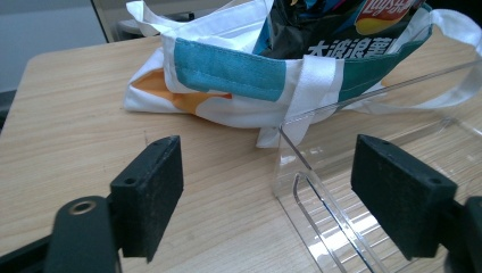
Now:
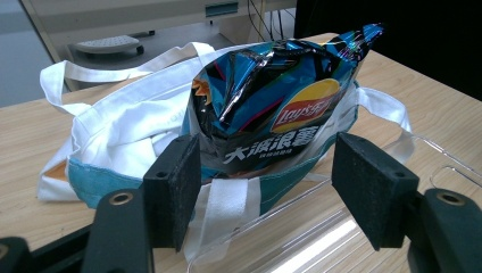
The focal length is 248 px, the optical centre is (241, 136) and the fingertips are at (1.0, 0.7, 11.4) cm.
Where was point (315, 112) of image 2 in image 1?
[397, 10]
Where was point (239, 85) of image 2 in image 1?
out of view
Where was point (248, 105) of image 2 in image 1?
out of view
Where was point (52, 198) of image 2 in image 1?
[136, 107]
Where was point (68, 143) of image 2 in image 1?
[153, 57]
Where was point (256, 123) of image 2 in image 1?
[347, 5]
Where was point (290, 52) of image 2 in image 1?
out of view
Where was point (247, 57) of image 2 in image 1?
out of view
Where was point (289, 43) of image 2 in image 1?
out of view
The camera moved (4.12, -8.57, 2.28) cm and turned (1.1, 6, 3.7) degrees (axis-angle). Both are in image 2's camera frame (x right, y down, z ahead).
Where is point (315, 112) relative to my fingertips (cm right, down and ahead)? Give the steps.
Same point in image 1: (397, 10)
Lens distortion: small
Without the rotation = (397, 10) rotated by (-1.1, -6, -3.7) degrees = (354, 14)
Shift in y = 14 - 112 = -98 px
Pixels from centre = 14 - 136 = -122 px
Depth = (focal length * move down - pixels from centre * move ahead) / shift = (248 * (-8.57) - (-122) * 2.28) / (-98) = (-2125.36 - (-278.16)) / (-98) = -1847.2 / (-98) = 18.8 cm
Right of the camera = (x - centre x) * depth / focal length = (315 - 241) * 18.8 / 248 = 5.6 cm
Down from the camera = (y - centre y) * depth / focal length = (112 - 136) * 18.8 / 248 = -1.8 cm
Offset = (right, down, depth) - fingertips = (5.6, -1.8, 18.8) - (1.0, 0.7, 11.4) = (4.6, -2.5, 7.4) cm
Between the fingers? no
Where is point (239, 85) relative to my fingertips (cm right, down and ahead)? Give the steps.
Same point in image 1: out of view, so can't triangulate
Estimated depth ~ 14.2 cm
Right of the camera = (x - centre x) * depth / focal length = (239 - 241) * 14.2 / 248 = -0.1 cm
Down from the camera = (y - centre y) * depth / focal length = (85 - 136) * 14.2 / 248 = -2.9 cm
Offset = (right, down, depth) - fingertips = (-0.1, -2.9, 14.2) - (1.0, 0.7, 11.4) = (-1.1, -3.6, 2.8) cm
Between the fingers? no
